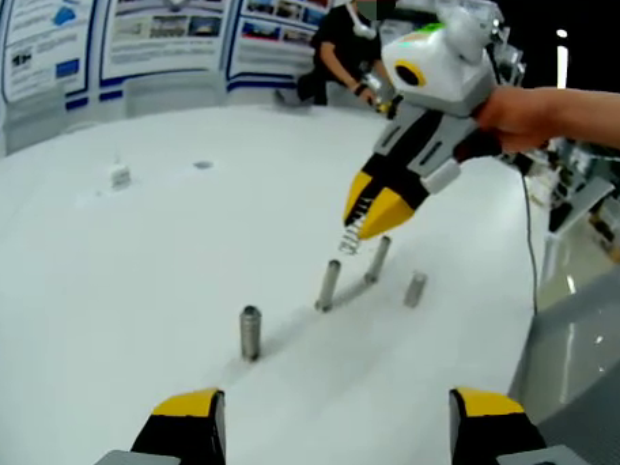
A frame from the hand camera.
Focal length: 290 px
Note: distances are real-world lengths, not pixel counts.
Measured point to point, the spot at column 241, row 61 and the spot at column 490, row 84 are 2367 millimetres apart.
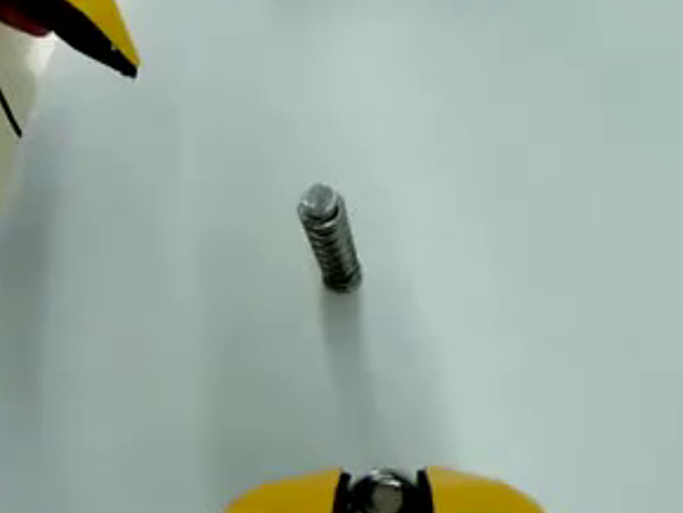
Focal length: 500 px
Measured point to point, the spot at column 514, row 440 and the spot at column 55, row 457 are 194 millimetres apart.
